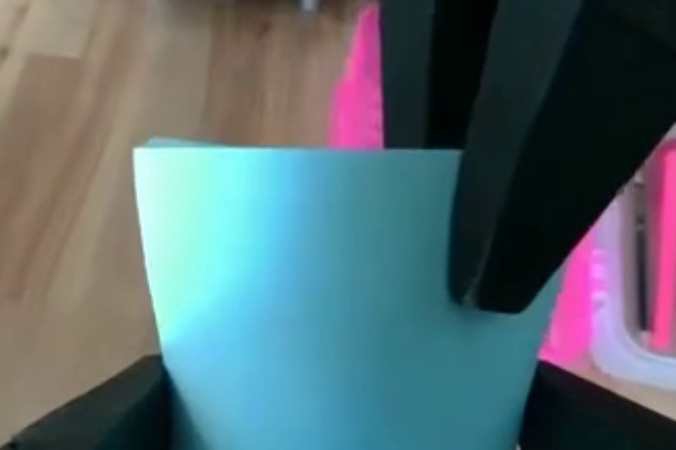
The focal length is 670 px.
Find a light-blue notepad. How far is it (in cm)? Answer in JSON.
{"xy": [349, 382], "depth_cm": 8.3}
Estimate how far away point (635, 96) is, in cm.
6.8
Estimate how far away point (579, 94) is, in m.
0.066
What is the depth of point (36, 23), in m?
0.446
